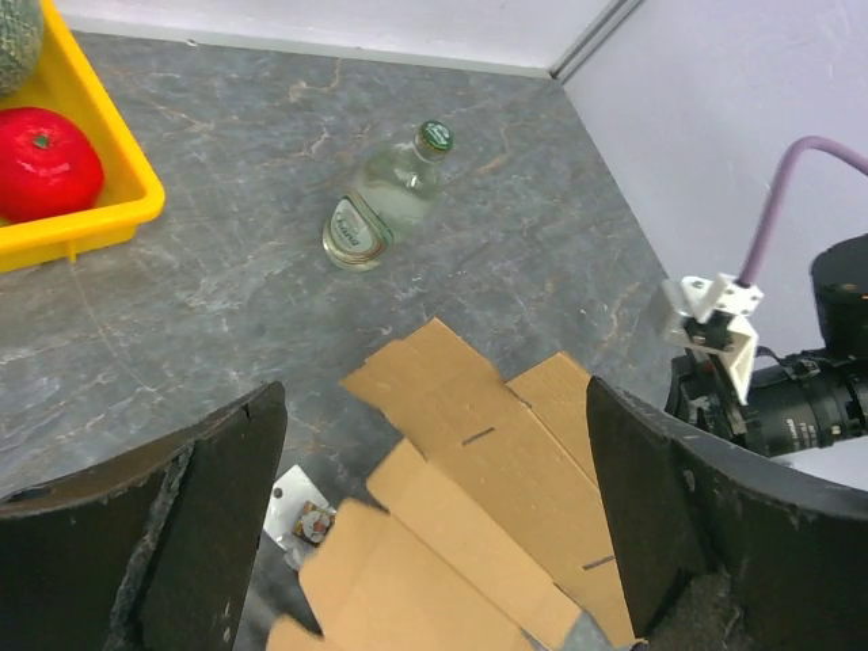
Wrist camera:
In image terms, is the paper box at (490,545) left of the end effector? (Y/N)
N.
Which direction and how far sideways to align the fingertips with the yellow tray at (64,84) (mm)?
Left by 273 mm.
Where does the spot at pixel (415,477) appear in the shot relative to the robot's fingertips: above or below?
Below.
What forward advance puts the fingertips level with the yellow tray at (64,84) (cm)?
30.5 cm.
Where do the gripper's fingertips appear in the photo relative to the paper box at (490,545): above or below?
Above.
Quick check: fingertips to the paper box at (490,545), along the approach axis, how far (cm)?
6.1 cm.
